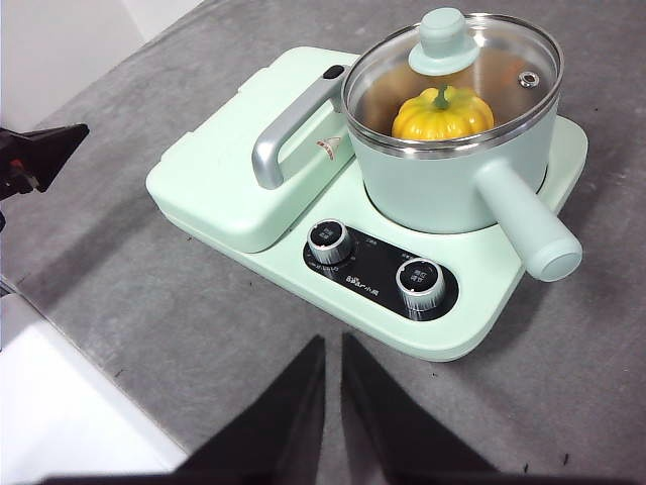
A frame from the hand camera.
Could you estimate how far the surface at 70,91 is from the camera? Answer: 134.6 cm
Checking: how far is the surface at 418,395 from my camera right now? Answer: 34.1 cm
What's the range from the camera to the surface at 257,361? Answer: 39.4 cm
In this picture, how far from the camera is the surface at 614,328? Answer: 33.6 cm
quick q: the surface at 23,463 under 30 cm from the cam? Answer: no
